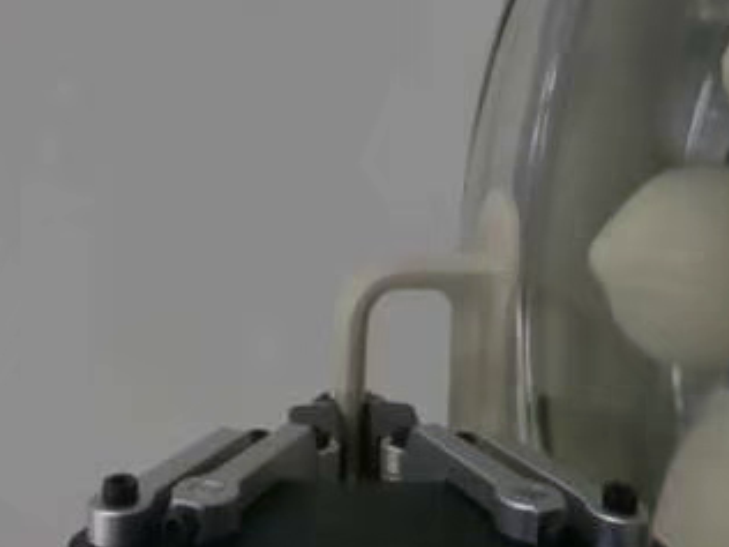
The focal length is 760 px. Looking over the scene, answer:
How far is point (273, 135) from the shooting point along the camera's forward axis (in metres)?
0.498

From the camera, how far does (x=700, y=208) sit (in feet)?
0.809

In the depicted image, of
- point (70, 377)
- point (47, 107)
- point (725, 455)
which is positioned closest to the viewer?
point (725, 455)

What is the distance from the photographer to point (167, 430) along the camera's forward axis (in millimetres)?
529

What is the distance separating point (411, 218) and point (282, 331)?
4.59 inches

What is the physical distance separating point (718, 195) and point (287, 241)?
31.2cm

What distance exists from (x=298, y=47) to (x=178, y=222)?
0.141 metres

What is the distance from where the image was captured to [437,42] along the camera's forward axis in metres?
0.489

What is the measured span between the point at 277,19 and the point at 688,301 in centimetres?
32.9

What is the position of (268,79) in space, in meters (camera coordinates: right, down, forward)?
(-0.063, -0.127, 0.489)

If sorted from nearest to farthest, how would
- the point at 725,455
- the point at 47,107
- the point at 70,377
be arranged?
the point at 725,455, the point at 47,107, the point at 70,377

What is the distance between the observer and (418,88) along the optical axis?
0.497 m

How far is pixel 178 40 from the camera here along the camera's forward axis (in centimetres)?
47.6

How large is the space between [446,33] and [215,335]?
9.99 inches

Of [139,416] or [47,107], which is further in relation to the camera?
[139,416]

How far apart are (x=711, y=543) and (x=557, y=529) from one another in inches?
3.47

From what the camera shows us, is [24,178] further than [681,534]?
Yes

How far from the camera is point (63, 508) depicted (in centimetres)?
53.5

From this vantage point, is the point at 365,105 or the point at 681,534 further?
the point at 365,105

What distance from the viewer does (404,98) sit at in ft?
1.632

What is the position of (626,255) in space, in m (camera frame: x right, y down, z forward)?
(0.088, -0.007, 0.262)

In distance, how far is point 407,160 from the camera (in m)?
0.506

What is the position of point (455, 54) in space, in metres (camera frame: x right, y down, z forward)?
(0.059, -0.143, 0.492)
